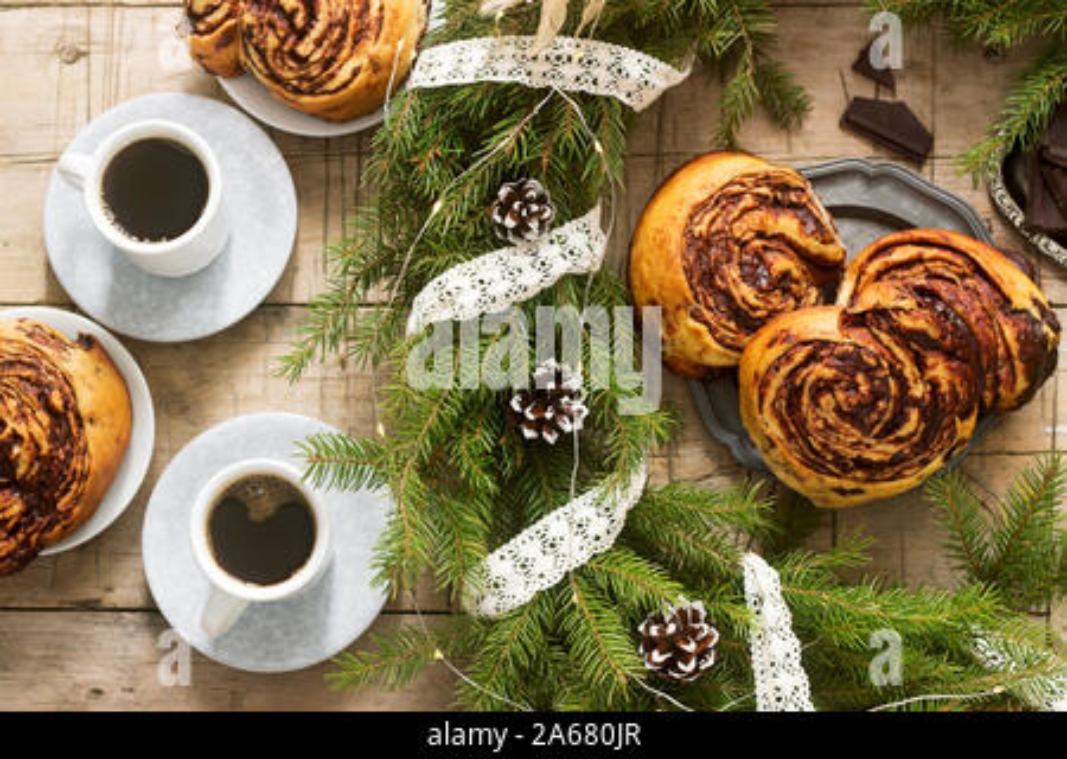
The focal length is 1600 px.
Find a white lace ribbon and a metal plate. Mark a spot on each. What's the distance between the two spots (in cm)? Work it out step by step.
White lace ribbon: pixel (548, 67), depth ~ 73.2 cm
Metal plate: pixel (857, 226), depth ~ 82.5 cm
Gap across the image ~ 17.2 cm
Depth gap = 82.5 - 73.2 = 9.3 cm
Straight-line distance = sqrt(gap across the image**2 + depth gap**2) = sqrt(17.2**2 + 9.3**2) = 19.6 cm
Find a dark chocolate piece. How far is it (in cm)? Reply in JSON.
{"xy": [890, 126], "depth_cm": 83.0}
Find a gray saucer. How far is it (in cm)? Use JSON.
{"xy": [280, 620], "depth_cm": 80.8}
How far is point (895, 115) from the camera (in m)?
0.830
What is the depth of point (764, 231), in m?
0.767
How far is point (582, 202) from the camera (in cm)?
76.5
